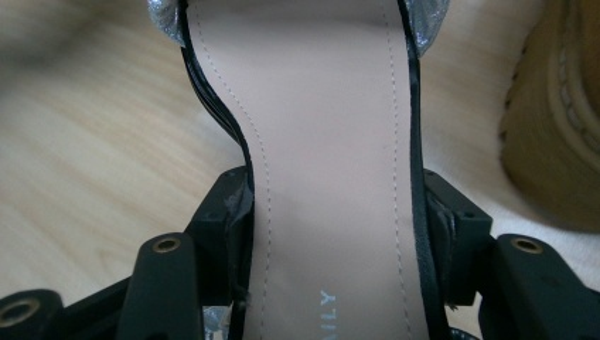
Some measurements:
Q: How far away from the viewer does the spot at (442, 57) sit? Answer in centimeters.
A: Around 17.9 centimeters.
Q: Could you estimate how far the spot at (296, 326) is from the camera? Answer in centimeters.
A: About 6.6 centimeters.
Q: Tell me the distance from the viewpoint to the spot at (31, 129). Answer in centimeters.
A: About 20.7 centimeters.
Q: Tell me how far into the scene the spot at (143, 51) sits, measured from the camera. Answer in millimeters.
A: About 211 millimeters.
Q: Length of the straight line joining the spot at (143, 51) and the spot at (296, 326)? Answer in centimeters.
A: It comes to 21.3 centimeters.
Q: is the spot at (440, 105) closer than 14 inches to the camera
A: yes
